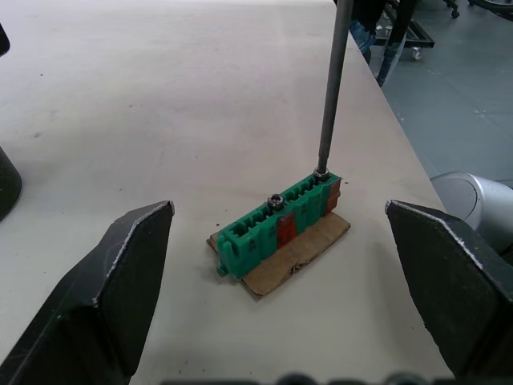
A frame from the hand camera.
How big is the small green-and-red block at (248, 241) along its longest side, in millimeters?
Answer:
47
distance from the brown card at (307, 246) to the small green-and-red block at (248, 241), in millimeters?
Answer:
24
